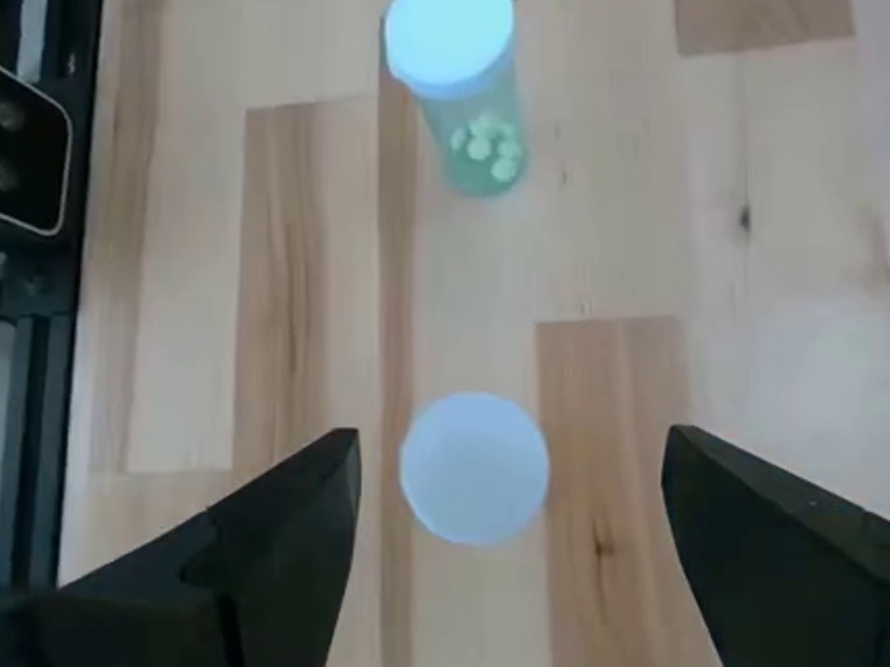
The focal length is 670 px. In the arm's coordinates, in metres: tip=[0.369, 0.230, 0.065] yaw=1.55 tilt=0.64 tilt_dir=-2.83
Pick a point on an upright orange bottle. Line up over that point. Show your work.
Upright orange bottle: at (475, 465)
Going straight down, the gripper lands at: (522, 456)
Error right in the picture ≈ -0.008 m
Error up in the picture ≈ -0.002 m
Picture right, in the arm's axes = (cos(yaw), sin(yaw)) = (cos(1.55), sin(1.55)) = (0.021, 1.000)
Picture up, in the arm's axes = (-sin(yaw), cos(yaw)) = (-1.000, 0.021)
Move = error right × picture right + error up × picture up = -0.008 × (0.021, 1.000) + (-0.002) × (-1.000, 0.021) = (0.002, -0.008) m
Target = tip + move = (0.369, 0.230) + (0.002, -0.008) = (0.371, 0.222) m
Length of the move = √(0.002² + (-0.008)²) = 0.008 m
Lined up already (within 0.02 m)? 0.008 < 0.02, so yes
